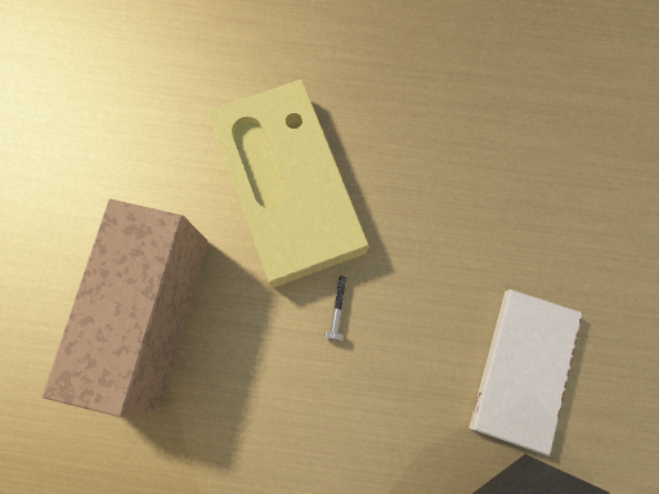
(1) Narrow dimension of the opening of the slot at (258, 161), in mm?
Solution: 15 mm
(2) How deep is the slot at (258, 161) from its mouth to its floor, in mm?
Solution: 6 mm
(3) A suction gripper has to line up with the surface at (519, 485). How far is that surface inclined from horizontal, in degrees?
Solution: 90°
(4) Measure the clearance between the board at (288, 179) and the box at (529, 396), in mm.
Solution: 71 mm
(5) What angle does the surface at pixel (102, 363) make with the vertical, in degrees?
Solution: 90°
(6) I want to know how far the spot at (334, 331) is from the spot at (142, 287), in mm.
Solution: 89 mm
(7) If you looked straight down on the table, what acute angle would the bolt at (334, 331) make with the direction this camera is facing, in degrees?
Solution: 8°
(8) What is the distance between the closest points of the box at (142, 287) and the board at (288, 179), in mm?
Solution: 22 mm
